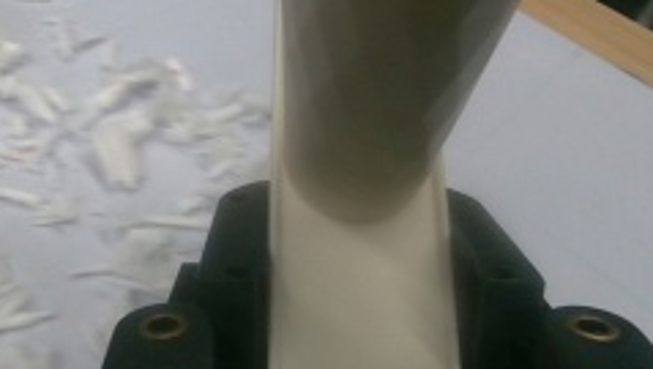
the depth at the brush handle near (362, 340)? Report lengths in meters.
0.084 m

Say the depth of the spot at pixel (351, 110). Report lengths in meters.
0.082 m

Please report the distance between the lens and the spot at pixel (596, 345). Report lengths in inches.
2.8 in

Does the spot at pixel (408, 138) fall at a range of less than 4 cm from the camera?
nope

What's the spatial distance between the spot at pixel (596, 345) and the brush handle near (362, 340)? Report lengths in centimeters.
3.0 cm

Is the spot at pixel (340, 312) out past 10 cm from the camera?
nope

